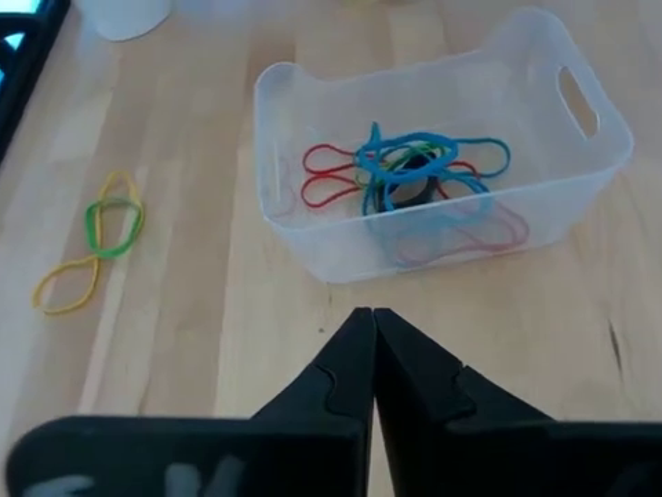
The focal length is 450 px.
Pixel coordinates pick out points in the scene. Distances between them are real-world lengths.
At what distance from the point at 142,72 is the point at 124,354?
30.3cm

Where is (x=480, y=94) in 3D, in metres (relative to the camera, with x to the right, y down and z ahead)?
(0.116, -0.119, 0.345)

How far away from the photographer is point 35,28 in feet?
1.67

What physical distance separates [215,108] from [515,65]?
0.834 ft

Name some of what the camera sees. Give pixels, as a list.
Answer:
- clear bin (442,152)

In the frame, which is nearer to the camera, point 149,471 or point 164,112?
point 149,471

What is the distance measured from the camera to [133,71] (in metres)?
0.46

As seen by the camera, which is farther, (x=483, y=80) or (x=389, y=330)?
(x=483, y=80)

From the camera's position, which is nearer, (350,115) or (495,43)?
(495,43)

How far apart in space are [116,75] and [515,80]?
388 millimetres

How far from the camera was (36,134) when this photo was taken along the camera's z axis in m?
0.44

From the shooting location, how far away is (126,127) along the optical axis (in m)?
0.42

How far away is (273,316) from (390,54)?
263mm

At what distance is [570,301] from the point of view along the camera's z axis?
0.26 meters

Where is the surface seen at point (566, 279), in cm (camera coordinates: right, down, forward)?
(14.4, 1.9, 27.1)

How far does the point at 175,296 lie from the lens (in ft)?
1.03

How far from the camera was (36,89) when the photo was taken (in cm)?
47.9

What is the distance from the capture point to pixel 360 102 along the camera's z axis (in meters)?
0.34
